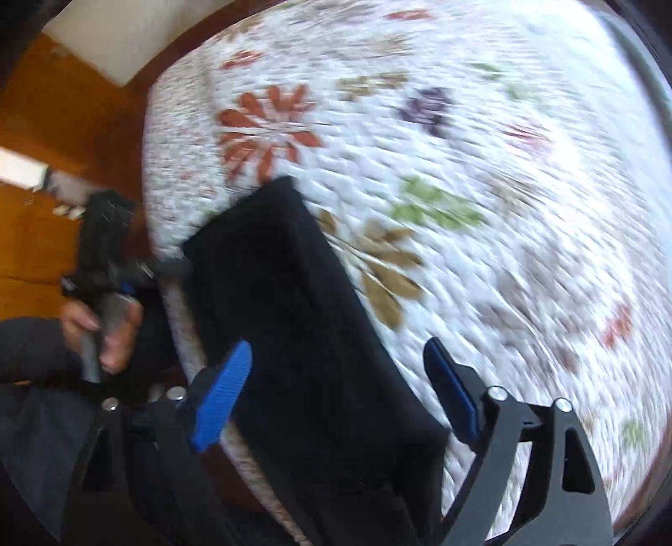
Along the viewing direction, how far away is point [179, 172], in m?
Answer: I'd estimate 0.295 m.
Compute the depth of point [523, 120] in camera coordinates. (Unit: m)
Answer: Roughly 0.215 m from the viewpoint.
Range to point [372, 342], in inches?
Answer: Estimated at 8.9 in.
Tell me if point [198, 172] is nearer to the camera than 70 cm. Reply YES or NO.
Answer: YES
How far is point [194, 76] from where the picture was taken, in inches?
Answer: Depth: 12.6 in.
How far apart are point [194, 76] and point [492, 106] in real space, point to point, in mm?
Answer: The distance is about 500 mm.
